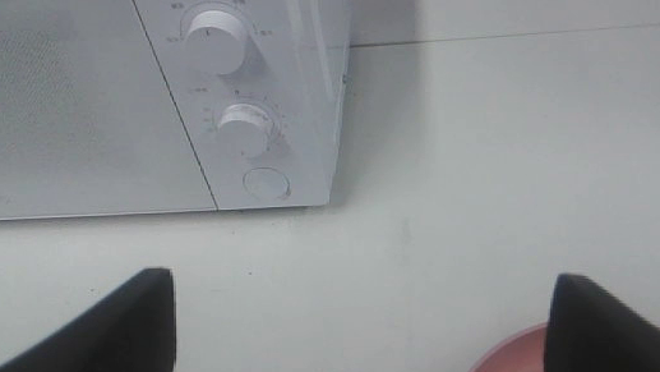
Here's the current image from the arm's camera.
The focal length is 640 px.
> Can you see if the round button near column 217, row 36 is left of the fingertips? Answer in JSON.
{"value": true}
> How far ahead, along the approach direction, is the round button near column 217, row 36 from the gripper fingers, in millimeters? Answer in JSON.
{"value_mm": 278}
